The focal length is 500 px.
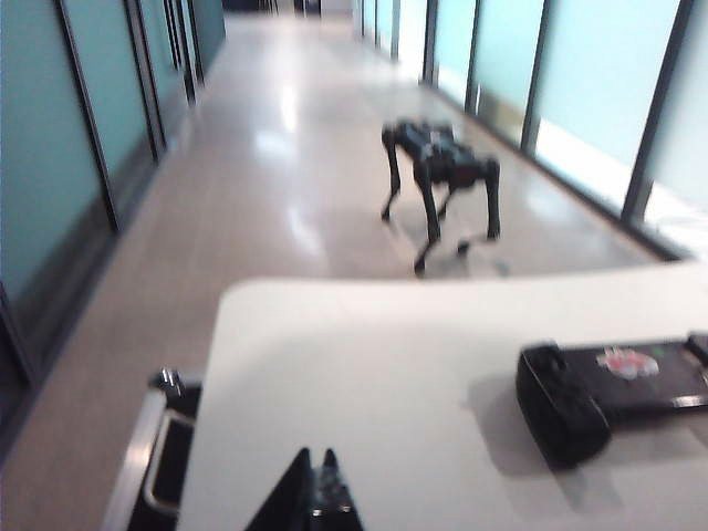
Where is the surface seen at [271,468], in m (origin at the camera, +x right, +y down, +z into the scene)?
(-0.069, 0.152, 0.378)

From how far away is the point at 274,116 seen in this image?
4.08 metres

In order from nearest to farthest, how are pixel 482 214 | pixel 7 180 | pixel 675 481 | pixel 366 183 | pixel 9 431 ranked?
pixel 675 481 → pixel 9 431 → pixel 7 180 → pixel 482 214 → pixel 366 183

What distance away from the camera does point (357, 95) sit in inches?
189.67

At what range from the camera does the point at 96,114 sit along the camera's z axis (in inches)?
82.17

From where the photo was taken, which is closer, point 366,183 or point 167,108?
point 366,183

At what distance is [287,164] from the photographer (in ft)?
10.23

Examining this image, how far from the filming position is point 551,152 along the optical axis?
10.074ft

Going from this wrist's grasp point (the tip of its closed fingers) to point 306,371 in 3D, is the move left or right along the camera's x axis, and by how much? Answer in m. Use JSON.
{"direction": "left", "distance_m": 0.044}

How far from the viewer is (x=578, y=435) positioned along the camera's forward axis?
367mm

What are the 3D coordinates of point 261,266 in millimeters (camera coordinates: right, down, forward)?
(-414, -3, 2035)

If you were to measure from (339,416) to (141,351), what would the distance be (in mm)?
1334

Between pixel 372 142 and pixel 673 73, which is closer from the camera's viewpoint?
pixel 673 73

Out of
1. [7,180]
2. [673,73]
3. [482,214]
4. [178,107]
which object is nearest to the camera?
[7,180]

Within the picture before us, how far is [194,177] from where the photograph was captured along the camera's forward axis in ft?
9.44

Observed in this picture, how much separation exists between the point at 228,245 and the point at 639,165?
6.056ft

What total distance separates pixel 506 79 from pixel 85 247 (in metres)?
2.85

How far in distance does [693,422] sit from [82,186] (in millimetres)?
2016

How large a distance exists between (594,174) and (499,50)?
1.38 m

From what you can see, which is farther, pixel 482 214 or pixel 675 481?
pixel 482 214

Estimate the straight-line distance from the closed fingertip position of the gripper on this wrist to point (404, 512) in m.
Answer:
0.29

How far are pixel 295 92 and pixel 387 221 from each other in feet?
9.68

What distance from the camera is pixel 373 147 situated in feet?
11.29

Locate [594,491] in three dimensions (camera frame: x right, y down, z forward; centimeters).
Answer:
(16.8, 16.4, 36.8)

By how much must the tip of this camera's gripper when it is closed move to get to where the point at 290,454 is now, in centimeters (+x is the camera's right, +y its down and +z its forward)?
(-4.7, 10.7, 29.5)

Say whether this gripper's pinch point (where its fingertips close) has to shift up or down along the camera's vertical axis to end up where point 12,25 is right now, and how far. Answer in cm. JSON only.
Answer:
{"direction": "up", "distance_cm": 72.9}

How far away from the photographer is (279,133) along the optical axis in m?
3.68
